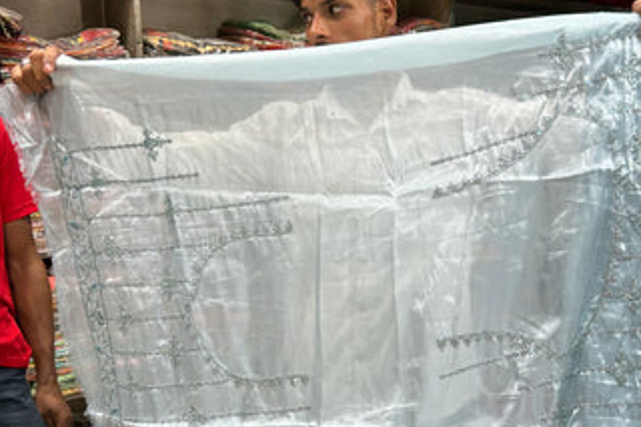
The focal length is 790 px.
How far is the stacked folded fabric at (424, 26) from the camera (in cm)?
315.9
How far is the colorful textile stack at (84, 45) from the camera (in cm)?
252.9
